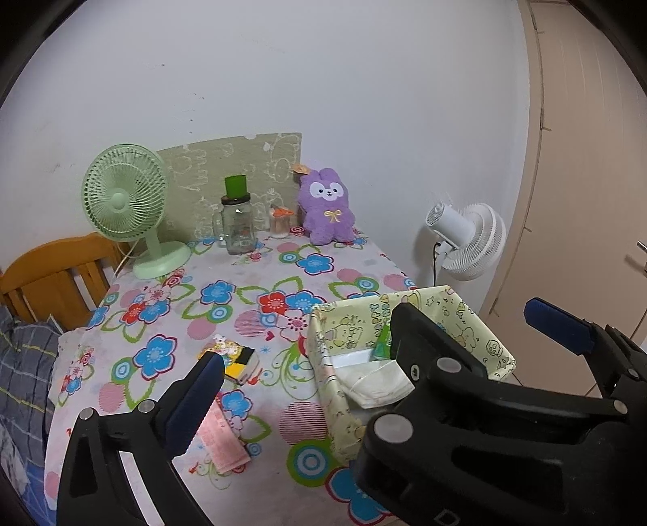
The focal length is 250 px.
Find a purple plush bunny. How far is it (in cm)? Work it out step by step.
Location: (328, 219)
Opposite edges: (305, 211), (348, 202)
Size in the image = √((348 − 305)² + (211 − 202)²) = 44 px
Physical size ≈ 11.7 cm
Distance from the camera = focal length × physical size / size in the image = 250 × 11.7 / 44 = 66.5 cm
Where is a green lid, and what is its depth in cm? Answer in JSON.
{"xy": [234, 183], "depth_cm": 50.6}
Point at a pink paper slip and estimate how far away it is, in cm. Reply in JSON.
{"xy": [227, 453], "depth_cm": 20.7}
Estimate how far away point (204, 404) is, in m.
0.08
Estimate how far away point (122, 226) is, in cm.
37.6
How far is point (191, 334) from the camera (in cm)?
36.2
